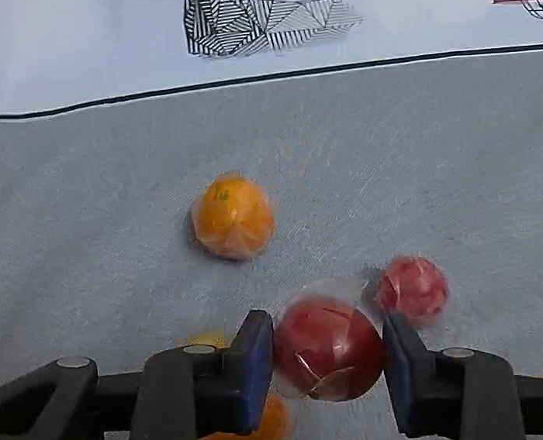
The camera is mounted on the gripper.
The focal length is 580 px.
d_depth(the point at (347, 124), the point at (378, 370)): 18.9 cm
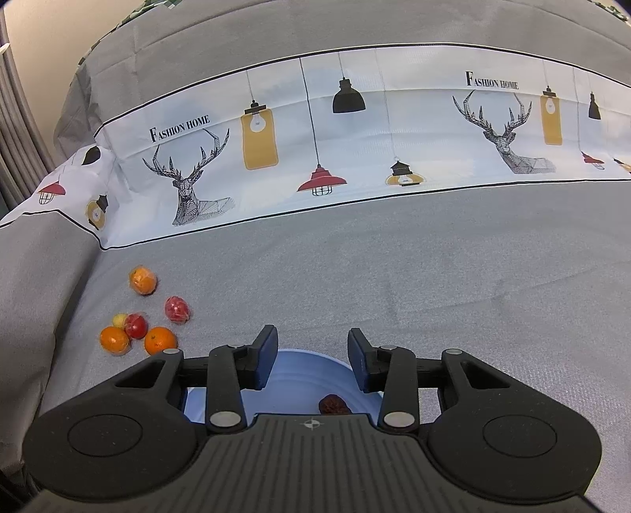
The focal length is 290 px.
d_depth(the point at (404, 136), the point at (357, 444)): 42.2 cm
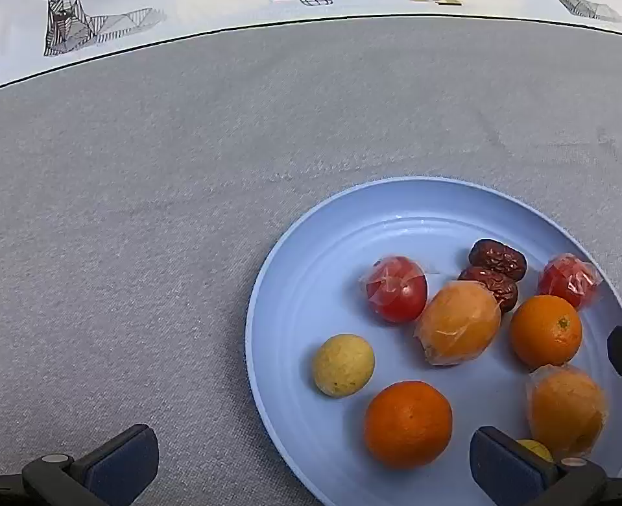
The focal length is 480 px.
d_depth(the point at (244, 88), the point at (123, 493)): 24.7 cm
